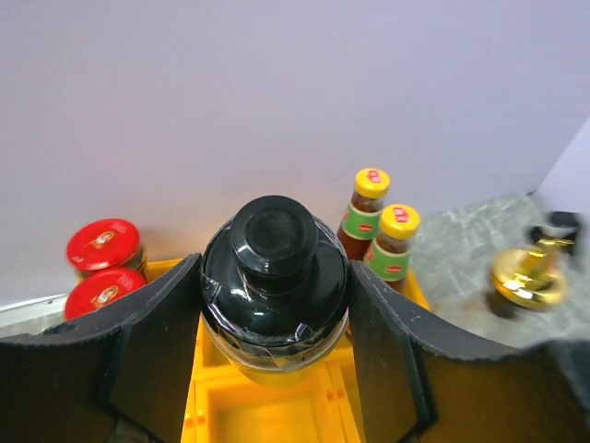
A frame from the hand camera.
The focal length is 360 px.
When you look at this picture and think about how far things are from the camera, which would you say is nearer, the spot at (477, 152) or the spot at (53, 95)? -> spot at (53, 95)
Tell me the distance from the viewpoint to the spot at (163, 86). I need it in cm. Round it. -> 31
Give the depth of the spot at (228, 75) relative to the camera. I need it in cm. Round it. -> 32
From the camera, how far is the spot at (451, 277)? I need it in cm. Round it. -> 50
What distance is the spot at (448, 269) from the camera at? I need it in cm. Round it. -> 51
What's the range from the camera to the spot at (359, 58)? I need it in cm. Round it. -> 35
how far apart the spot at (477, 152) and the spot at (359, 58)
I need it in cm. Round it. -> 27
